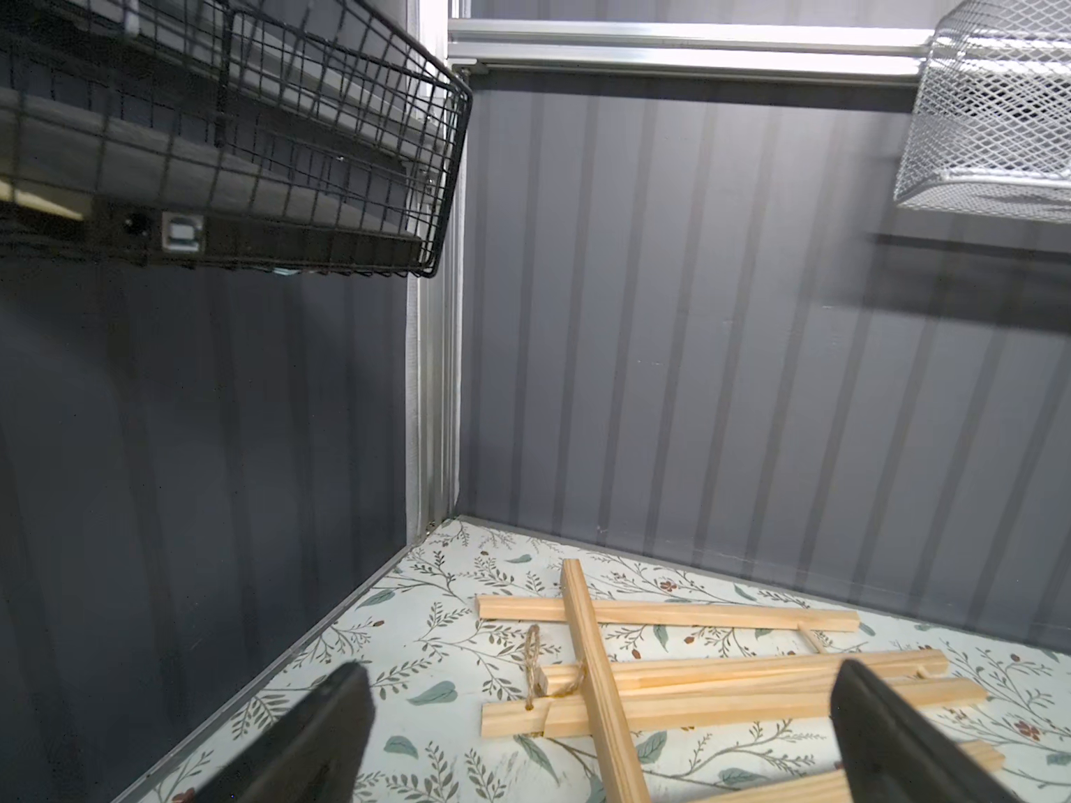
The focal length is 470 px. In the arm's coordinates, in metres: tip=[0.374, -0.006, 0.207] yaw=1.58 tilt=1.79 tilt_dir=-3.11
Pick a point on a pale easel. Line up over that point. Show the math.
Pale easel: at (725, 704)
Going straight down, the gripper lands: below the image
Gap right in the image ≈ 0.106 m
Gap up in the image ≈ 0.185 m
Image right, in the arm's axes = (cos(yaw), sin(yaw)) = (cos(1.58), sin(1.58)) = (-0.009, 1.000)
Image up, in the arm's axes = (-sin(yaw), cos(yaw)) = (-1.000, -0.009)
Move = gap right × image right + gap up × image up = 0.106 × (-0.009, 1.000) + 0.185 × (-1.000, -0.009) = (-0.186, 0.104) m
New position = tip + move = (0.374, -0.006) + (-0.186, 0.104) = (0.188, 0.098) m
Distance to move = √((-0.186)² + 0.104²) = 0.213 m
Already lined up (within 0.02 m)? 0.213 ≥ 0.02, so no
